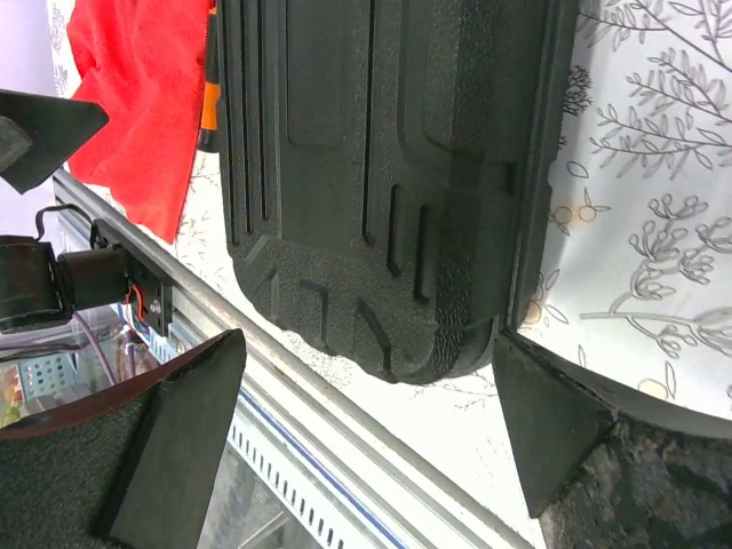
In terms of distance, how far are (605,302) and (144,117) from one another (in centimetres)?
34.4

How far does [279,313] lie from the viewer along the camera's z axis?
202 mm

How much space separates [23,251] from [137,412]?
0.43 metres

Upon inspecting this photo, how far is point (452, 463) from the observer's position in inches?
9.30

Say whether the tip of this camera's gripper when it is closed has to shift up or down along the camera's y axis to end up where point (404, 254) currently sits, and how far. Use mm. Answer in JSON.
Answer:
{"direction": "up", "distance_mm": 27}

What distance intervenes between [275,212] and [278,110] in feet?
0.13

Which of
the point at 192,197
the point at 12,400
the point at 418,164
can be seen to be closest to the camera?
the point at 418,164

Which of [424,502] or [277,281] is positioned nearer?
[277,281]

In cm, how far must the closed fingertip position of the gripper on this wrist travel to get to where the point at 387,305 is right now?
1.3

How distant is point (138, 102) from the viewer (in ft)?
1.19

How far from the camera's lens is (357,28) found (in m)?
0.14

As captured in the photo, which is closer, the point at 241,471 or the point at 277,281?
the point at 277,281

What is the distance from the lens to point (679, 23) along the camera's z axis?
0.14 meters

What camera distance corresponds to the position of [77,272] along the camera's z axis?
1.446ft

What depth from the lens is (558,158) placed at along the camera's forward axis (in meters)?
0.17

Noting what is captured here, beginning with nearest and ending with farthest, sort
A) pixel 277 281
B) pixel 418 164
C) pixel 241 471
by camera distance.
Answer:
pixel 418 164
pixel 277 281
pixel 241 471

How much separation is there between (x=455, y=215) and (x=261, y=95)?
0.10 m

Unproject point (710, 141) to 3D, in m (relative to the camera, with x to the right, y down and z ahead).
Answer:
(0.107, -0.043, 0.139)

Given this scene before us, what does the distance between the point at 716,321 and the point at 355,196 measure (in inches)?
5.02

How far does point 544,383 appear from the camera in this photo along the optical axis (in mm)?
102

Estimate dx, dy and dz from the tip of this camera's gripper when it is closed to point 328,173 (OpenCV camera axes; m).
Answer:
(-0.014, -0.057, 0.013)

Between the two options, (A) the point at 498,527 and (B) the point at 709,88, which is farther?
(A) the point at 498,527

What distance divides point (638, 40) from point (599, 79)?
15 mm

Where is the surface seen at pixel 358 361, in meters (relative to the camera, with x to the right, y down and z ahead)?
(-0.004, 0.032, 0.173)

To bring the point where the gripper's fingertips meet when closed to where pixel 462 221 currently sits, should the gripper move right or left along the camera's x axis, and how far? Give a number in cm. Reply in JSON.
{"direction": "right", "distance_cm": 2.8}

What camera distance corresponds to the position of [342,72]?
149 millimetres

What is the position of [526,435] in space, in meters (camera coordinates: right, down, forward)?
(0.041, 0.040, 0.115)
